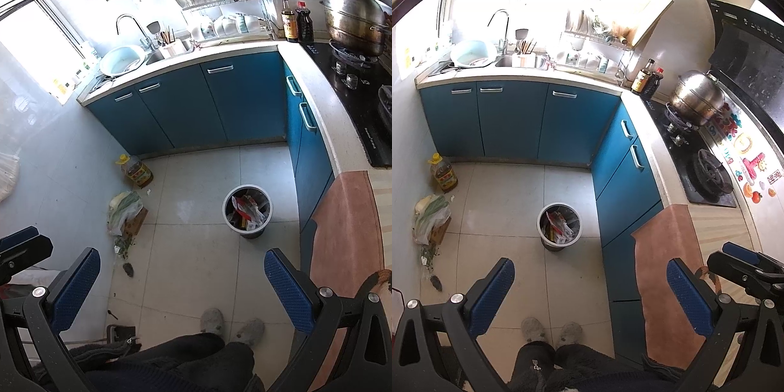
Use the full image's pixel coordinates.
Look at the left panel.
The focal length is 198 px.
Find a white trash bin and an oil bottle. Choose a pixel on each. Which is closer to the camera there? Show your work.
White trash bin: at (248, 210), depth: about 96.8 cm
Oil bottle: at (137, 171), depth: about 145.4 cm
Comparison: 96.8 < 145.4
Answer: white trash bin
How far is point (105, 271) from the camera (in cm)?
125.3
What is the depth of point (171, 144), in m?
1.496
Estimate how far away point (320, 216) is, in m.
0.454
